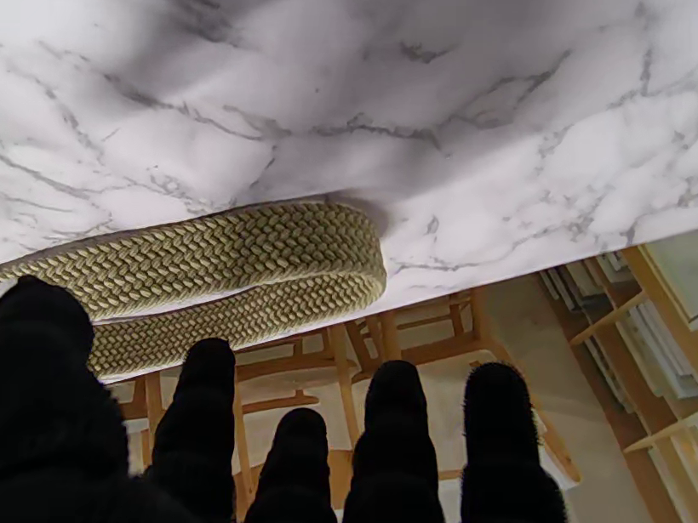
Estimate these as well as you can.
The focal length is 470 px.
### What's the camera's distance to point (439, 392)? Use millimeters. Tell me briefly.
The depth is 517 mm.

### How far back from the lens is point (524, 179)? Use millimeters. Tell me briefly.
Point (524, 179) sits about 220 mm away.

### How far back from the lens is point (81, 26)? Use millimeters. Tell me briefly.
About 107 mm.

### Give the 3D distance separating point (81, 26) and point (213, 281). Use millimeters. Tell me briefly.
Somewhere around 103 mm.

### point (459, 114) further than 360 mm from cam
Nope

### Give me the range from the camera to point (213, 281). Use millimeters. Tell me briefly.
Depth: 185 mm.

### Depth to point (105, 347), please. Use millimeters. Tell me briefly.
249 mm.

